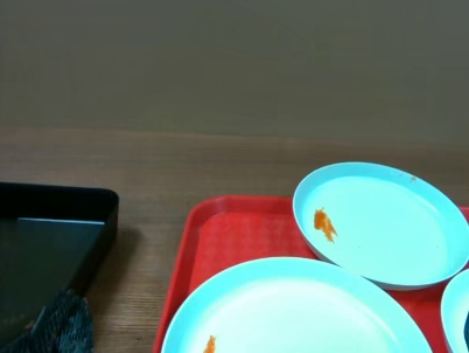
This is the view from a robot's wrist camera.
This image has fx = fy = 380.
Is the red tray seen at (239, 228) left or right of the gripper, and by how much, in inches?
left by 1.6 inches

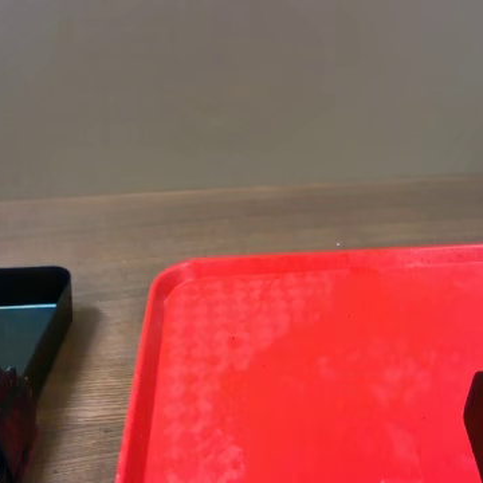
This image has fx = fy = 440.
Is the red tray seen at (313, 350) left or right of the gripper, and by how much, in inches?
right by 1.9 inches

